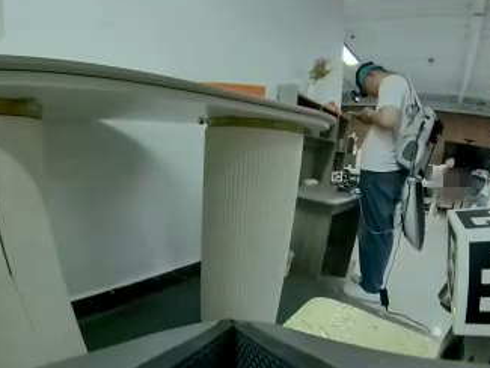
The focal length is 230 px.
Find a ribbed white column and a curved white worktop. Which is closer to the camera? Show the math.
Ribbed white column: at (251, 216), depth ≈ 58.2 cm
Curved white worktop: at (56, 80), depth ≈ 19.2 cm
Depths: 19.2 < 58.2
Closer: curved white worktop
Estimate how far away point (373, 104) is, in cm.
137.5
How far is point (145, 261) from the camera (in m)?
0.92
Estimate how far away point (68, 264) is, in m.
0.70
